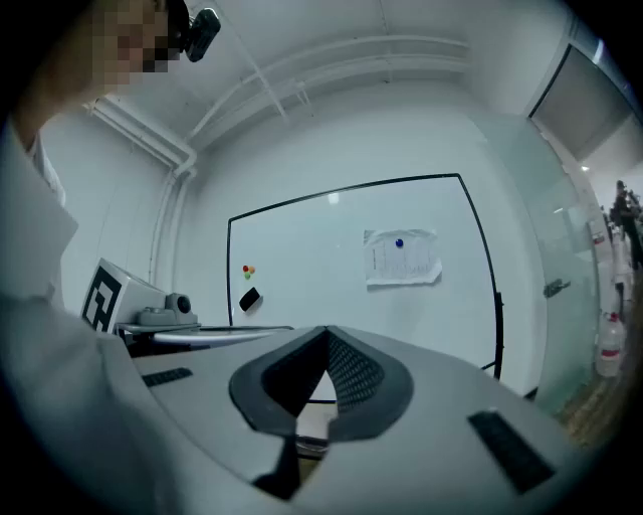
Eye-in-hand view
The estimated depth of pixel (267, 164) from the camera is 129.3 centimetres.
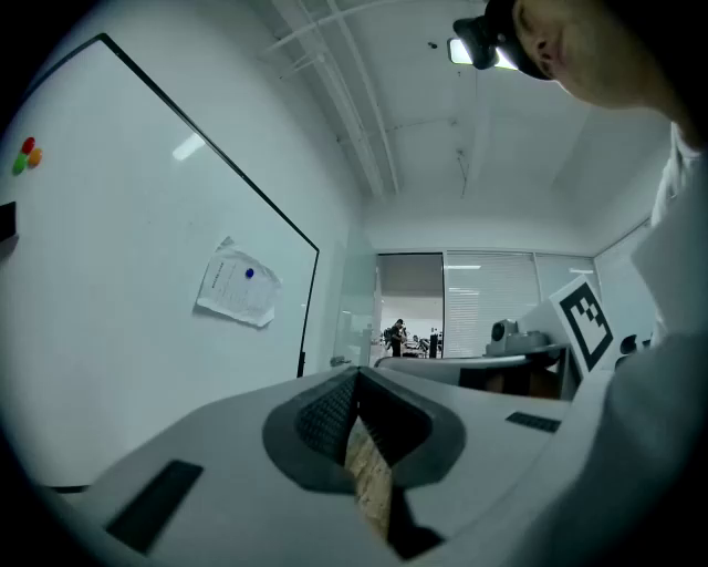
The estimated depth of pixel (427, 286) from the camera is 273.8 centimetres.
